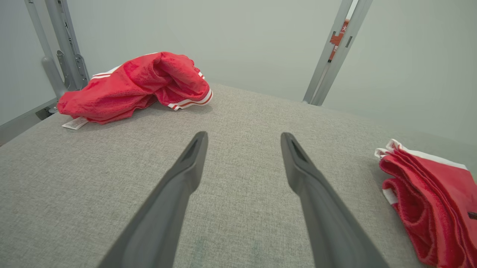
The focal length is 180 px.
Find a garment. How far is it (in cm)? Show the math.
Location: (159, 76)
Edges: (127, 61), (136, 108)
Size in the image = √((136 - 127)² + (108 - 61)²) = 48 px
Physical size ≈ 6.9 cm
Distance = focal length × physical size / size in the image = 180 × 6.9 / 48 = 25.9 cm
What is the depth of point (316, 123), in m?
0.341
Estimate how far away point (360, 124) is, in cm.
37.3
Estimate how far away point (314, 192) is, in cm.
6.9
